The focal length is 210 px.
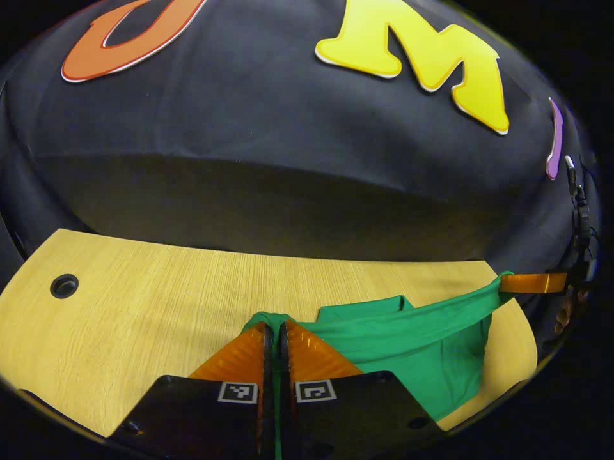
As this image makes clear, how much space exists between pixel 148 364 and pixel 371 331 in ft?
0.814

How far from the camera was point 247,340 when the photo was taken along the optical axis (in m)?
0.094

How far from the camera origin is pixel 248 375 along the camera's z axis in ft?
0.200

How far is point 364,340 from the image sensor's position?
0.180m

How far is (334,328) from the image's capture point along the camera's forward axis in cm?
18.5

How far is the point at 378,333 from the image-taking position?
188 millimetres

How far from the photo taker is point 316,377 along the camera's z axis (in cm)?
6.3

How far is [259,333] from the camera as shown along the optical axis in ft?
0.350

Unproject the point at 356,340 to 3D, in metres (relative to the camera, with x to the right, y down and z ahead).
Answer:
(0.055, 0.128, 0.178)

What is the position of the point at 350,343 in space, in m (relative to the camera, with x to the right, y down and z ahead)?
(0.048, 0.128, 0.173)

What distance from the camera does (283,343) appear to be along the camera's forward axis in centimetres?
9.7

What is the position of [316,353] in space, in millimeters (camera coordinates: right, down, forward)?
(7, 71, 86)

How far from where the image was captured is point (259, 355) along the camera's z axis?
0.079 meters
